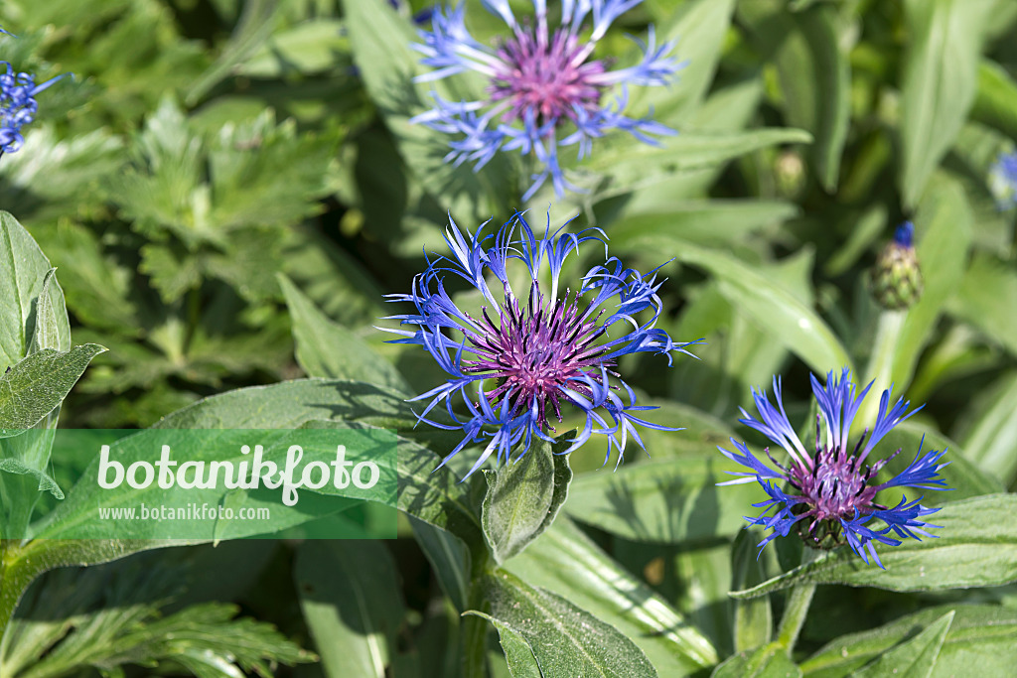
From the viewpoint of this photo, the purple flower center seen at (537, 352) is 241 millimeters away.
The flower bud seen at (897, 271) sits 323 millimeters from the camera.
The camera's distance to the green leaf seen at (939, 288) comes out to 353 millimeters.
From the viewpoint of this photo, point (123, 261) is 368 millimeters away.
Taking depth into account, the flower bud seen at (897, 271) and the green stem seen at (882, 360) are 24 millimeters apart.
